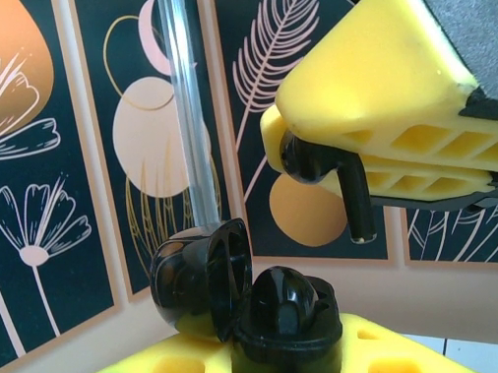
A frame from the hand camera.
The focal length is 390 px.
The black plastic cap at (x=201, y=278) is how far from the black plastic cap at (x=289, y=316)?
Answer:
around 0.020m
